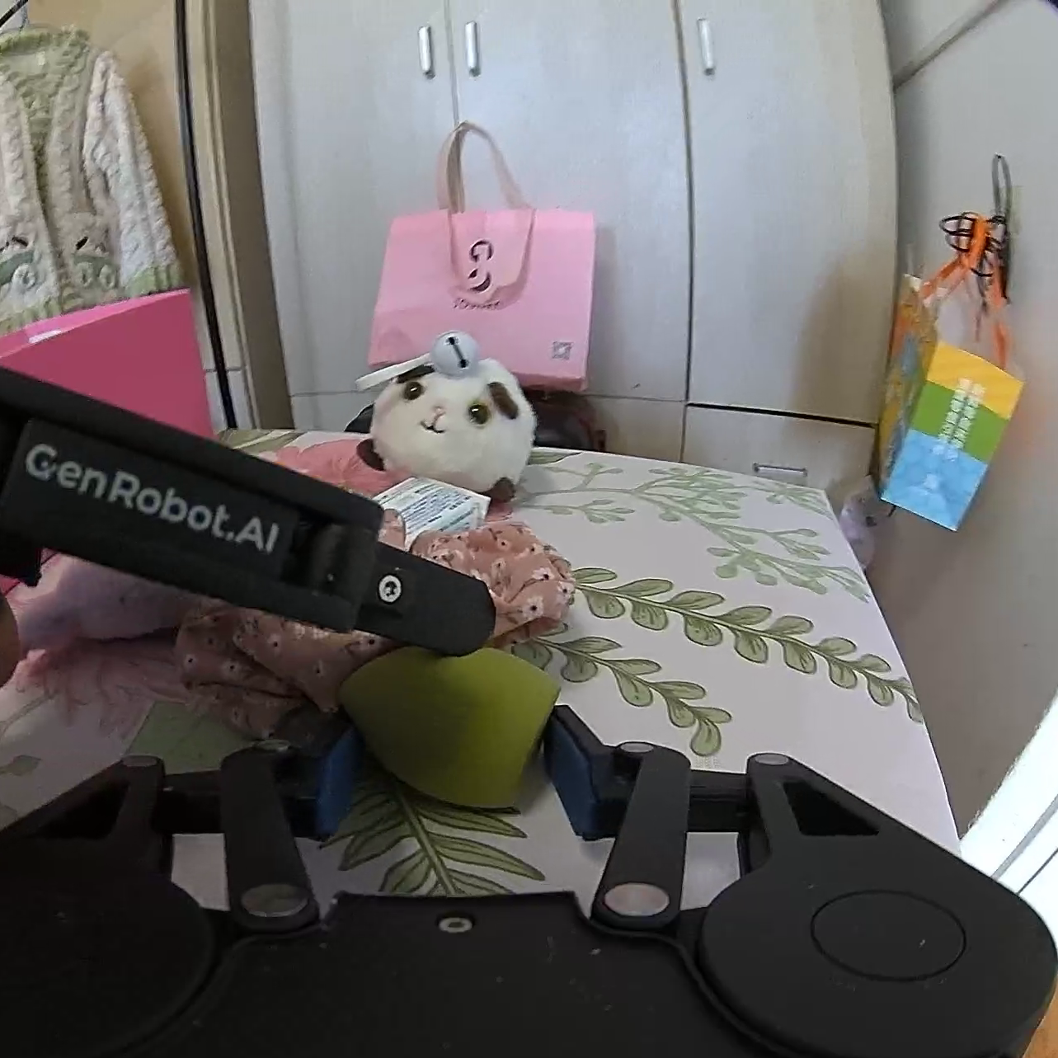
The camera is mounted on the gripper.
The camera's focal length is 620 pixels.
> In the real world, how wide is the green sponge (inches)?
1.7 in
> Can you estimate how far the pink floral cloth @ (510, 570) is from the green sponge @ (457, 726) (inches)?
2.1 in
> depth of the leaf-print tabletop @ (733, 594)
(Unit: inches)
8.6 in
